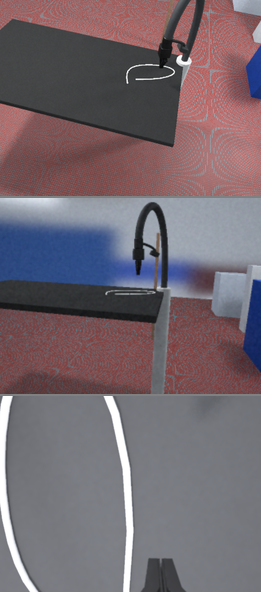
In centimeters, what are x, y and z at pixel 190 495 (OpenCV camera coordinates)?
(5.6, 0.1, 22.5)

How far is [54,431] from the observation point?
0.212 metres

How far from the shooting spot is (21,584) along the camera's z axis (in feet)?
0.895

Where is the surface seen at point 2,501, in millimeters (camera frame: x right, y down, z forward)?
(-115, 7, 231)

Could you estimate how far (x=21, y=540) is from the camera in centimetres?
25.2

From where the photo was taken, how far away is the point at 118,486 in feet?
0.741

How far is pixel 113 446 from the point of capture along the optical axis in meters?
0.213

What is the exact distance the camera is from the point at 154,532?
0.241m

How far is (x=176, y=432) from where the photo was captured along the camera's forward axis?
0.675ft

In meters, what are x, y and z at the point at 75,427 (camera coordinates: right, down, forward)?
(-0.045, -0.055, 0.209)

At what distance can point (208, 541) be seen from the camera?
0.242 m

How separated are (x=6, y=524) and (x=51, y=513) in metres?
0.042

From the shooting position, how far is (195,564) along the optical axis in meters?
0.252
